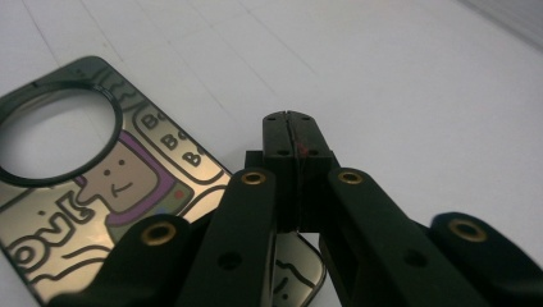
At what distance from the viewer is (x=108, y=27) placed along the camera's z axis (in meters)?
0.178

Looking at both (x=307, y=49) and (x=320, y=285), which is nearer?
(x=320, y=285)

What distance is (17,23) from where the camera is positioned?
173 millimetres

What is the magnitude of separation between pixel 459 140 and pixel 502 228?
0.051 meters

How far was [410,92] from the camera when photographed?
0.569ft

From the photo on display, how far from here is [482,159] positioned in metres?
0.154

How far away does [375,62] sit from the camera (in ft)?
0.602

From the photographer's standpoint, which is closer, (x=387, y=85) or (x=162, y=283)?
(x=162, y=283)

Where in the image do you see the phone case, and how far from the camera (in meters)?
(96, 192), 0.114 meters

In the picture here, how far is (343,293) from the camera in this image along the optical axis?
7.0cm

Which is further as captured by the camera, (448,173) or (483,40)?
(483,40)

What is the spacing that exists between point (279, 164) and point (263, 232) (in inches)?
1.13

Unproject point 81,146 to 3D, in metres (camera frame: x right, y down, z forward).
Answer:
(-0.094, -0.004, 0.136)

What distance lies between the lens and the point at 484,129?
16.4 cm

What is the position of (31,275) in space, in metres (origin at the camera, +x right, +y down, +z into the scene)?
(-0.085, 0.043, 0.098)

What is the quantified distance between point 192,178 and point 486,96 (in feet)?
0.615

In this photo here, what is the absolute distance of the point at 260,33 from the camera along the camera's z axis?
187mm

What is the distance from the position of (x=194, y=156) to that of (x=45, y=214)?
0.200 feet
